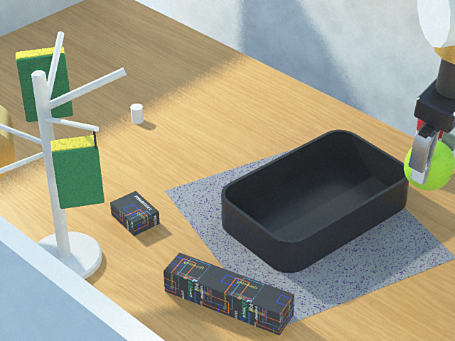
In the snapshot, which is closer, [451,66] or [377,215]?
[451,66]

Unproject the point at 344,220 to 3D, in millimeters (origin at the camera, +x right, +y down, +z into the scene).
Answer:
(175, 75, 1519)

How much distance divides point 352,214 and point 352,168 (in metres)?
0.189

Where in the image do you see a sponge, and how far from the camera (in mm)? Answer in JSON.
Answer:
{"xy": [44, 64], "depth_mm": 1429}

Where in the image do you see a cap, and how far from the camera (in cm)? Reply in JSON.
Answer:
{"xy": [136, 114], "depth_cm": 180.7}

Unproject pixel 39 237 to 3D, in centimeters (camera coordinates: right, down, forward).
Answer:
(-29.2, 10.4, 157.6)

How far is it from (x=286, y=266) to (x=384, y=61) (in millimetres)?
668

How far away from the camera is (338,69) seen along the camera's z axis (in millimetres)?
2121

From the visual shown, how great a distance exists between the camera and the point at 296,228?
158.1 cm

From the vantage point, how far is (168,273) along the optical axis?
1447 mm

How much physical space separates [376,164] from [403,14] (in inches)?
15.68

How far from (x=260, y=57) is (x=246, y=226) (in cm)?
83.2

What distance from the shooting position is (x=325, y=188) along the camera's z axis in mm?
1659

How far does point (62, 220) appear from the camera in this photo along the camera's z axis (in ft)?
4.836

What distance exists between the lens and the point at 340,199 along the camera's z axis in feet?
5.371

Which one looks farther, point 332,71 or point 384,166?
point 332,71

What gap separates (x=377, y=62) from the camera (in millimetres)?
2030

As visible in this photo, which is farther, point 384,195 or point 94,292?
point 384,195

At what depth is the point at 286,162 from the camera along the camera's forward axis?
1.645 metres
